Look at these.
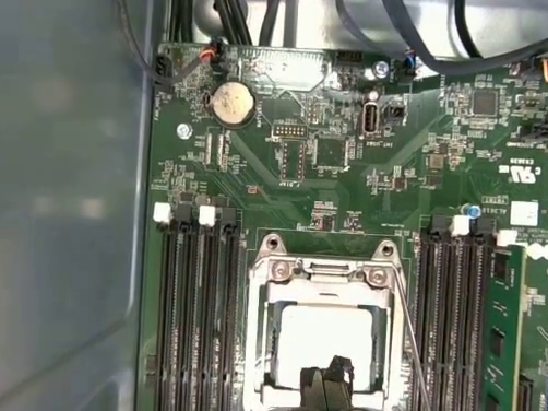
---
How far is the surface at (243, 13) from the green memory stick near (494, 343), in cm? 20.7 centimetres
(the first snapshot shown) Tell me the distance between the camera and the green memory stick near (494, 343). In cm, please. 19.1 centimetres
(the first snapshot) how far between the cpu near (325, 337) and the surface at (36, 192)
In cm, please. 13.7 centimetres
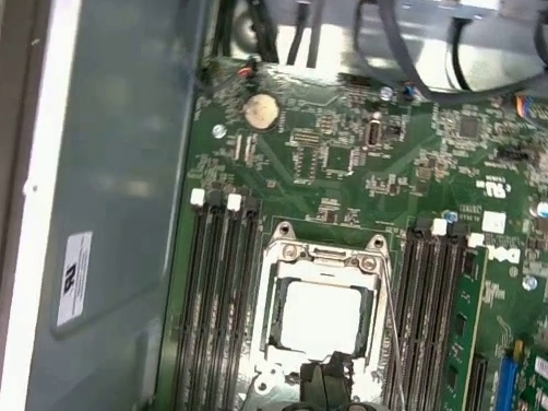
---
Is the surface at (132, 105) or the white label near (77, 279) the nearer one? the white label near (77, 279)
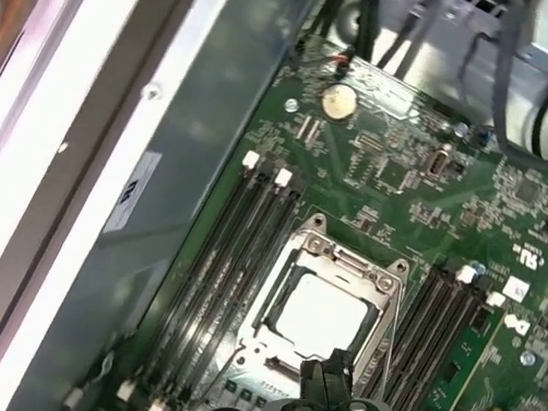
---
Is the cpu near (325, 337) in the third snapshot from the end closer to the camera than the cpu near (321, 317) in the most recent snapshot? yep
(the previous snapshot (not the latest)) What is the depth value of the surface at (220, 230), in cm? 25.9 centimetres
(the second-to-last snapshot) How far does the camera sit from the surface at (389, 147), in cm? 25.6 centimetres
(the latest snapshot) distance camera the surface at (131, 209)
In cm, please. 15.7 centimetres
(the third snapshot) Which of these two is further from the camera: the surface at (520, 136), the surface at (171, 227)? the surface at (520, 136)
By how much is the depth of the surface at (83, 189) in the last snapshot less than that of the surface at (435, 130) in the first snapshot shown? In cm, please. 10.2 centimetres
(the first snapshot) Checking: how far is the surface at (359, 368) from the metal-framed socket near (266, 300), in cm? 5.5 centimetres
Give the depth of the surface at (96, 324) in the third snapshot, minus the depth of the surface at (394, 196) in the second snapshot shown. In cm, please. -5.8 centimetres
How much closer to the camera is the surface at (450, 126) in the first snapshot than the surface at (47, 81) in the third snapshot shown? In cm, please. 7.4 centimetres
